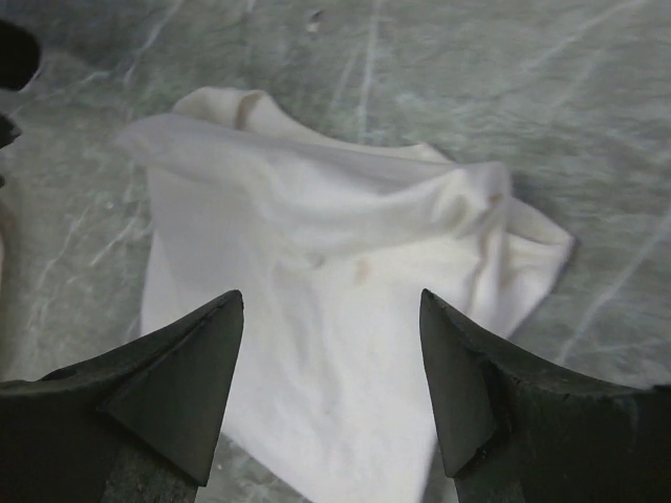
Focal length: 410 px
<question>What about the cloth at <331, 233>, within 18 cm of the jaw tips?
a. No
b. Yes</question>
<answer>b.</answer>
